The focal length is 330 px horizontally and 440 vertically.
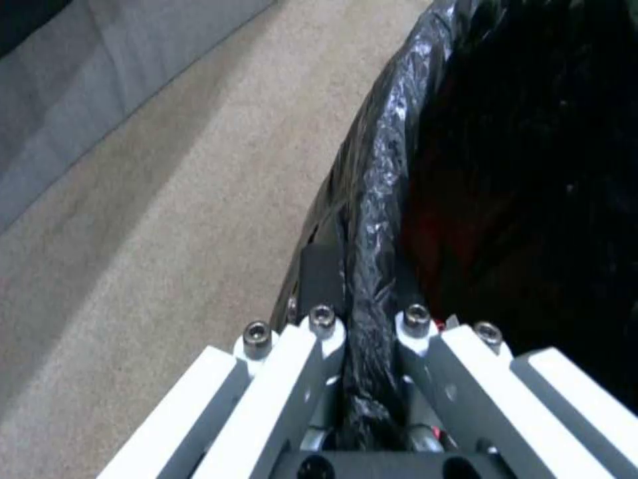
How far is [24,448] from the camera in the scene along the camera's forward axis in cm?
33.6

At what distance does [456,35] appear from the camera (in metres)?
0.13

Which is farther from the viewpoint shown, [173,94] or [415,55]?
[173,94]

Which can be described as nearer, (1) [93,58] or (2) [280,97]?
(1) [93,58]

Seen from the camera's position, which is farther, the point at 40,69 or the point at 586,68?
the point at 40,69

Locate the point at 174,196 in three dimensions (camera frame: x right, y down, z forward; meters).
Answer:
(-0.209, -0.045, 0.469)

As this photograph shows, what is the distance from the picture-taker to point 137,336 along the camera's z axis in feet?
1.28

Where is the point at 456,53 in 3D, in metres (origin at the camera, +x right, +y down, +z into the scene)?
(0.057, -0.058, 0.134)

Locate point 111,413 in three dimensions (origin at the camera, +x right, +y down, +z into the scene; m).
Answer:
(-0.230, 0.146, 0.356)

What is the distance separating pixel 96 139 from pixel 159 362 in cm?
27.8

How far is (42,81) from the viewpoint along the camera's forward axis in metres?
0.38

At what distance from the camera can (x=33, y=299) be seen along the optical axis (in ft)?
1.29

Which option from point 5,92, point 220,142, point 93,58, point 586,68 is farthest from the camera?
point 220,142

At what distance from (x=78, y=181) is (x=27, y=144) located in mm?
70

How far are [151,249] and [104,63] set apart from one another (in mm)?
199

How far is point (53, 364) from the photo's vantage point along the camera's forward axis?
36.9cm

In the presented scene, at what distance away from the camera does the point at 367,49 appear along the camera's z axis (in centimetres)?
64.2

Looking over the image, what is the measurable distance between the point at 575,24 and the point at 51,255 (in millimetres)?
546

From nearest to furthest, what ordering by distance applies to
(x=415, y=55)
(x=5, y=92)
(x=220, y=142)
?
1. (x=415, y=55)
2. (x=5, y=92)
3. (x=220, y=142)

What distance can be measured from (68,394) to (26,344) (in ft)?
0.24

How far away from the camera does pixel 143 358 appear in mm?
382

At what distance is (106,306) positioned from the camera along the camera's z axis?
15.74 inches

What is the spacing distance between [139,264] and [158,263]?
2.4 cm
